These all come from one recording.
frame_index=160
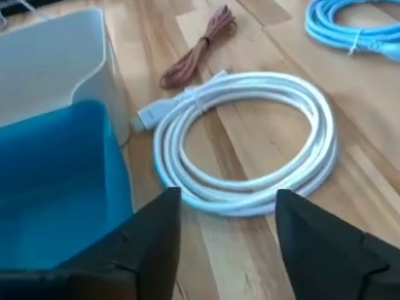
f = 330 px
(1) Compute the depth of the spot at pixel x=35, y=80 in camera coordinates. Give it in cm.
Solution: The distance between the lens and the spot at pixel x=35, y=80 is 36.5cm.
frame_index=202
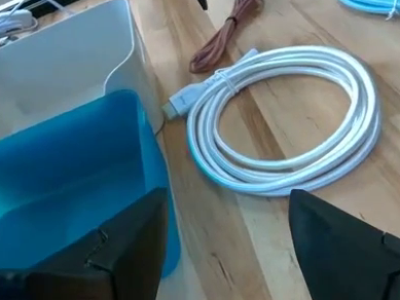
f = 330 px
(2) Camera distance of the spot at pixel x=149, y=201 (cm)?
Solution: Looking through the camera, the spot at pixel x=149, y=201 is about 9.5cm away.
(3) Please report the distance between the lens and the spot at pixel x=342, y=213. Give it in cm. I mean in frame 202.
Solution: The spot at pixel x=342, y=213 appears at a camera distance of 8.5cm.
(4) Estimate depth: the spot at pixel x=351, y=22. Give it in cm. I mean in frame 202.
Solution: The spot at pixel x=351, y=22 is at a depth of 32.3cm.
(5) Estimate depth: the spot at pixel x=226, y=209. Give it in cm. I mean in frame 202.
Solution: The camera is separated from the spot at pixel x=226, y=209 by 23.4cm.
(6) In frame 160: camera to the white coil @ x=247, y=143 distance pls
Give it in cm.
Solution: The z-distance from the camera to the white coil @ x=247, y=143 is 27.8cm.
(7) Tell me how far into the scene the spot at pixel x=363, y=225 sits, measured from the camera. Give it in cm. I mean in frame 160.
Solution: Seen from the camera, the spot at pixel x=363, y=225 lies at a depth of 20.9cm.
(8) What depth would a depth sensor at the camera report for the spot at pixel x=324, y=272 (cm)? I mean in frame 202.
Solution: The range from the camera to the spot at pixel x=324, y=272 is 8.2cm.
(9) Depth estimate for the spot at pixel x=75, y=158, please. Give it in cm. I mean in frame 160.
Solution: From where the picture was taken, the spot at pixel x=75, y=158 is about 27.5cm away.
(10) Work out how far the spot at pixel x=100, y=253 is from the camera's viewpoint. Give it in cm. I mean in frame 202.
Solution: The camera is separated from the spot at pixel x=100, y=253 by 6.6cm.
